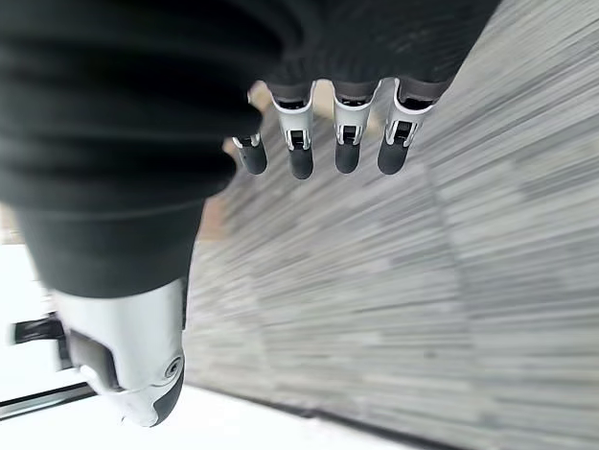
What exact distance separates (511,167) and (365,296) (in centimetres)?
45.0

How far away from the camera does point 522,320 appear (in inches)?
22.25

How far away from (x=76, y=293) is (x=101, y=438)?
169.1 cm

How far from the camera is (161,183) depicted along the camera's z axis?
0.180 feet

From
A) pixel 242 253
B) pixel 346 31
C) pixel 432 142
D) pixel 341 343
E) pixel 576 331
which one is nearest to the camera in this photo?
pixel 346 31

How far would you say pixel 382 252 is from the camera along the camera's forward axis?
2.607ft

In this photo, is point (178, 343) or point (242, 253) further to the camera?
point (242, 253)

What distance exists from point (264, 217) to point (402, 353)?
720 mm

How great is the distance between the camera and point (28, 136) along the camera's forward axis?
0.044 m

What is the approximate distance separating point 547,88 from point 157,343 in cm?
70.6

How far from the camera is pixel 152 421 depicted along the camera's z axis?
0.286 feet

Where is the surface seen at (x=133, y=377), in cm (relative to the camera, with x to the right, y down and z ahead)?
(-4.2, 3.8, 7.2)

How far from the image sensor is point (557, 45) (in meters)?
0.528

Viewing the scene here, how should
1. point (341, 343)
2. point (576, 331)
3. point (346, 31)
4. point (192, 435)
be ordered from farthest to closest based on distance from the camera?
1. point (192, 435)
2. point (341, 343)
3. point (576, 331)
4. point (346, 31)

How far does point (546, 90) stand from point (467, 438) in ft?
2.299

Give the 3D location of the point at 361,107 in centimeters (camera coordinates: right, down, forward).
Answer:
(2.8, -5.3, 14.1)

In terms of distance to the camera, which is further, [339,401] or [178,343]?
[339,401]

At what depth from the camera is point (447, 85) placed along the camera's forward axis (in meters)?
0.113

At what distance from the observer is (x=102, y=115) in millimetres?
45

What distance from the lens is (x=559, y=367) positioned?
0.522m

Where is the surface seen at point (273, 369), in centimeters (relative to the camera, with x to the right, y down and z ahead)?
(-10.6, 60.0, 120.8)

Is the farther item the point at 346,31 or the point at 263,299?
the point at 263,299

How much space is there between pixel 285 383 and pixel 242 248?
601 mm
